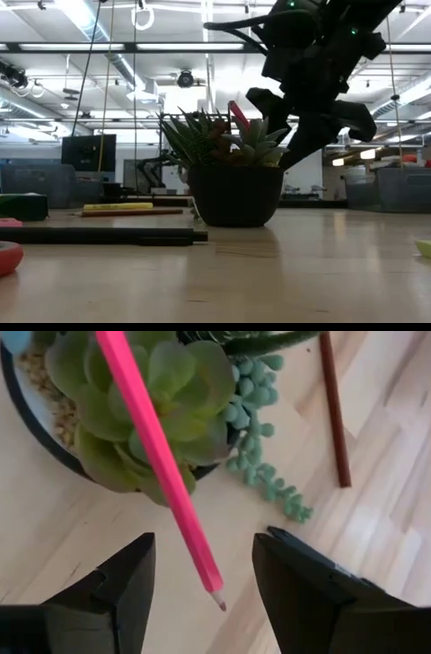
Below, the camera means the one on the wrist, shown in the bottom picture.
the pink pencil at (162, 465) offset from gripper (L/R)	left by 0.6 inches
measured depth of the pink pencil at (162, 465)	3.4 inches
